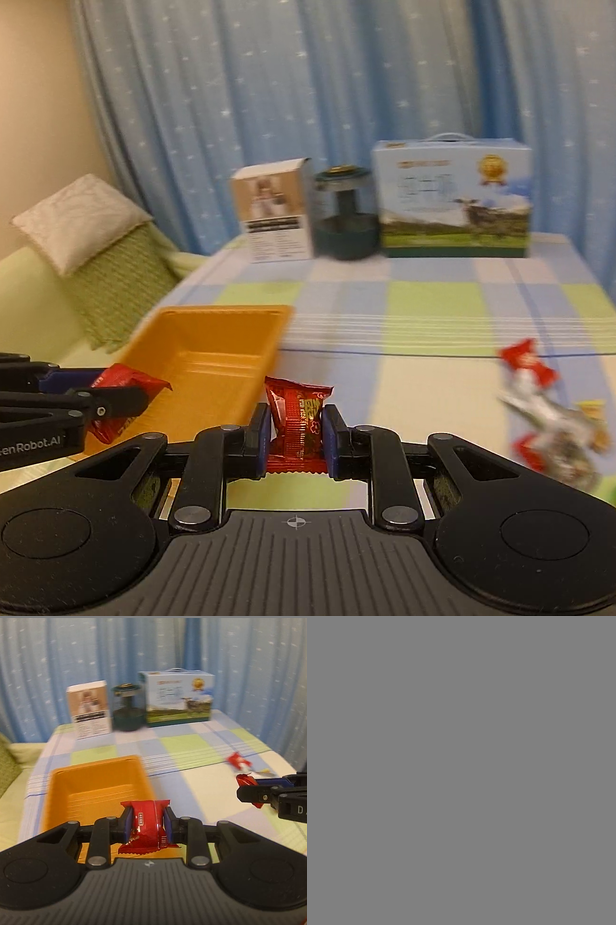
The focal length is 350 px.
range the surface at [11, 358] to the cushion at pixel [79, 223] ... 116.6 cm
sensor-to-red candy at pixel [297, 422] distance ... 13.5 cm
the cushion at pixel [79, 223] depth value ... 107.0 cm
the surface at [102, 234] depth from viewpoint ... 111.4 cm
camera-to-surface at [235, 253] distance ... 79.7 cm
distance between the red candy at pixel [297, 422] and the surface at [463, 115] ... 72.2 cm
